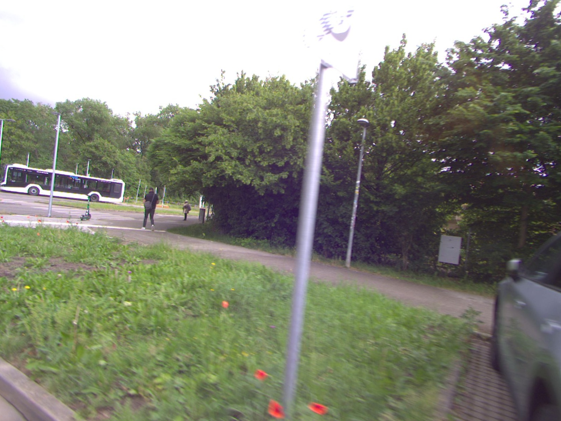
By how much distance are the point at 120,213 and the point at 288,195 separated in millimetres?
21844

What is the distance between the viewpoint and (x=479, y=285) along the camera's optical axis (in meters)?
9.48

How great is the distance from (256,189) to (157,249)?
3.89m

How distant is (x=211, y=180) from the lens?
481 inches

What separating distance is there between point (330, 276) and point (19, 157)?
8585 cm

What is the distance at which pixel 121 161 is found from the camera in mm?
66558

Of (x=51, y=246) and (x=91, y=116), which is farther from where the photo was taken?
(x=91, y=116)

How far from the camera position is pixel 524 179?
764 centimetres

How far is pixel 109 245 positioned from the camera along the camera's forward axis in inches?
336

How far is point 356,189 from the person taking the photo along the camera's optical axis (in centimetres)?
1061

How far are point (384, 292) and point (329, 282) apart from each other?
1.13 m

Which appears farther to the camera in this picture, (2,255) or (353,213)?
(353,213)

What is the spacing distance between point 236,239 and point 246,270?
7.08 m

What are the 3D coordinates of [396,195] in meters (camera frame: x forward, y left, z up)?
(9.92, -3.35, 0.41)

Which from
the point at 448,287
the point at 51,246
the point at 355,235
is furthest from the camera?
the point at 355,235

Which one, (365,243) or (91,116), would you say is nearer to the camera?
(365,243)

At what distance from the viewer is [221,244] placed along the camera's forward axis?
39.2 ft

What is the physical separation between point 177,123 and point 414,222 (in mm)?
10399

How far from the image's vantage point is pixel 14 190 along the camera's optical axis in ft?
122

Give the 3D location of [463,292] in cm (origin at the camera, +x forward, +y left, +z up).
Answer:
(828, -448, -192)

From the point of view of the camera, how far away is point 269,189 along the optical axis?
11.6m

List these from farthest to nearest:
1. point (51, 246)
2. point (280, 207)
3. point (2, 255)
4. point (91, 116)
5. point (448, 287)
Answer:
point (91, 116) > point (280, 207) > point (448, 287) > point (51, 246) > point (2, 255)

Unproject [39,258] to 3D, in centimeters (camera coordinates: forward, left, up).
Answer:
(628, 430, -83)
